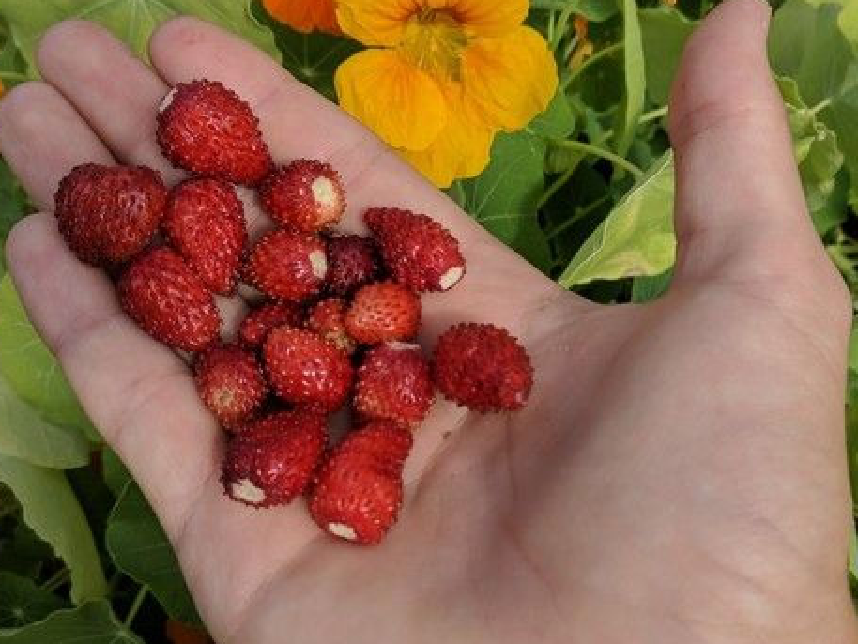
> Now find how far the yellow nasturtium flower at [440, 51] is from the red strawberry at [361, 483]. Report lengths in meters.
0.106
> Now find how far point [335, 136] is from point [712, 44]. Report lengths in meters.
0.097
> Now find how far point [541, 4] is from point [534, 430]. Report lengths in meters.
0.118
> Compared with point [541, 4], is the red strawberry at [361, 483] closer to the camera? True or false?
True.
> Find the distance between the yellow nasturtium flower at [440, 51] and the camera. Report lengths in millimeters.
399
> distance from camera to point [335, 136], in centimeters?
40.6
